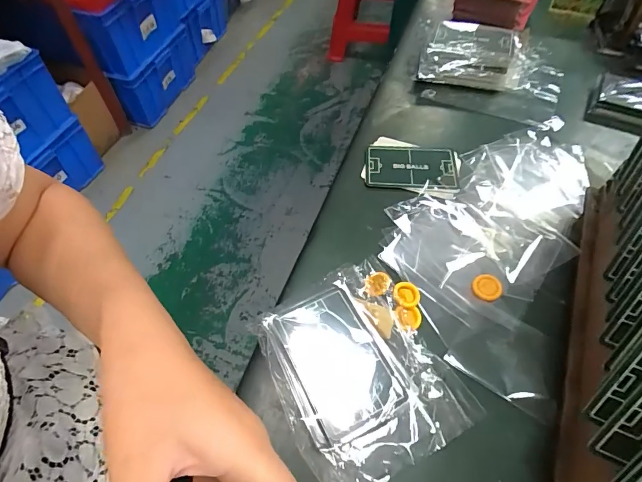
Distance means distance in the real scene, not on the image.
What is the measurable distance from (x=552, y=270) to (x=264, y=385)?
0.759 feet

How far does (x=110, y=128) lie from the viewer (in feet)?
4.829

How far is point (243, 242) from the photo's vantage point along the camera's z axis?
1.234m

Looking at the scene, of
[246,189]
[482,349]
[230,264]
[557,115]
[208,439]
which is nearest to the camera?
[208,439]

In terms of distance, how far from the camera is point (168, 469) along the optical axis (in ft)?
0.517

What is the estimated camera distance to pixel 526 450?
0.240 m

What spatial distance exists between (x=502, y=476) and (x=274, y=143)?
4.608ft

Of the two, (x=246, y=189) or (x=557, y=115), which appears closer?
(x=557, y=115)

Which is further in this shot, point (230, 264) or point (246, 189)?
point (246, 189)

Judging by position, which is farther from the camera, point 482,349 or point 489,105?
point 489,105

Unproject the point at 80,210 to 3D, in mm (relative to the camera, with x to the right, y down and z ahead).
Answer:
(-190, -25, 284)

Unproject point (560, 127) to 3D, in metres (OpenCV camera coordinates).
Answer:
(0.239, -0.115, 0.406)

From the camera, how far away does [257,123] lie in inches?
61.09

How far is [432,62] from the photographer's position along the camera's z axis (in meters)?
0.424

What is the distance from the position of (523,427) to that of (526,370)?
39mm

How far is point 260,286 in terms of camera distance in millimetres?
1135

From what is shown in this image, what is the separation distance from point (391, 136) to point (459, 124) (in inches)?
2.91

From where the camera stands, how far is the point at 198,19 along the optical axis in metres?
1.762

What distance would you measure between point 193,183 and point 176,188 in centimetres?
6.5

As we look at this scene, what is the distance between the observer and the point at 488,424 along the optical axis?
0.811ft

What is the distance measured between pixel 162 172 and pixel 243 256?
0.524m

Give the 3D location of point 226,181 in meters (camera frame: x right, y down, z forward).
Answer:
(-0.352, -0.221, 1.372)

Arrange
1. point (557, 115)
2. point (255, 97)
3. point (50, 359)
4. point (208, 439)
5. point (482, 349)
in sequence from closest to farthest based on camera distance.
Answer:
point (208, 439), point (482, 349), point (50, 359), point (557, 115), point (255, 97)
